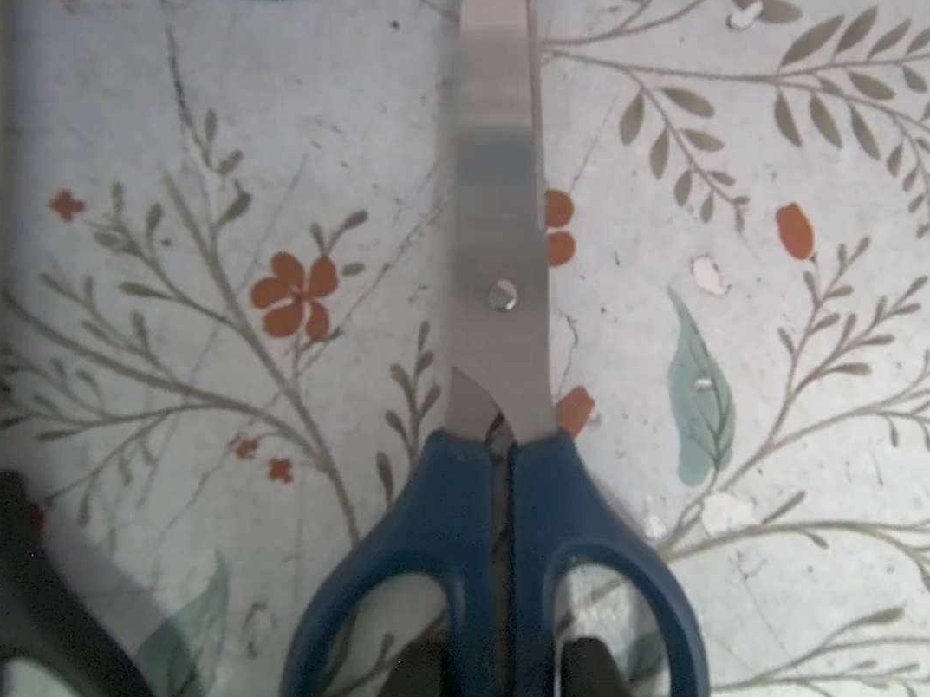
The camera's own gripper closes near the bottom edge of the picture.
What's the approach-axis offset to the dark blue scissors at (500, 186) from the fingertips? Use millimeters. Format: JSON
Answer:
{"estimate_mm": 28}
